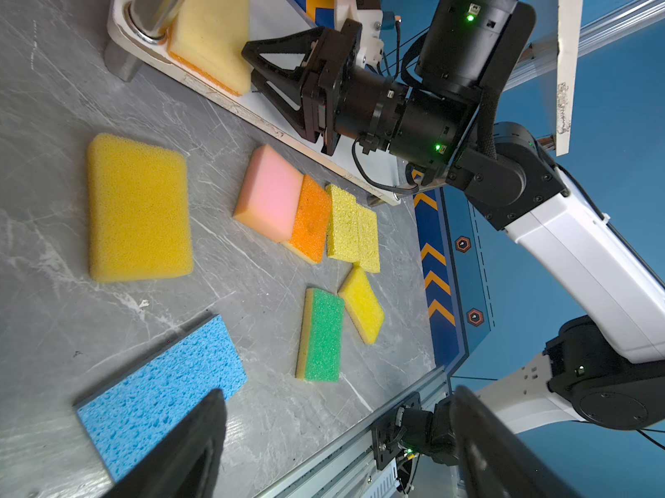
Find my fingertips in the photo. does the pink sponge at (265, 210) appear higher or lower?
higher
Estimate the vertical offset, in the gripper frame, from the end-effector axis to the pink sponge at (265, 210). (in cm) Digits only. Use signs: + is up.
-2.9
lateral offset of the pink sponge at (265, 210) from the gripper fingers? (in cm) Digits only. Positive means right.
-8.6
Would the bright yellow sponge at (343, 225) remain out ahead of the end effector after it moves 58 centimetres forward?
no
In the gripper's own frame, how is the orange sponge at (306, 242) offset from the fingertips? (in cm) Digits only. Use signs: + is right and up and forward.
(-4.3, -9.2, 30.2)
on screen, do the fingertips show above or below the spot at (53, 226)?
below
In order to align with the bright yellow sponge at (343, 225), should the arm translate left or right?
right
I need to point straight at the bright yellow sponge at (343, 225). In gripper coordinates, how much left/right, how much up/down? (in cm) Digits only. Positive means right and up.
(1.2, -10.5)
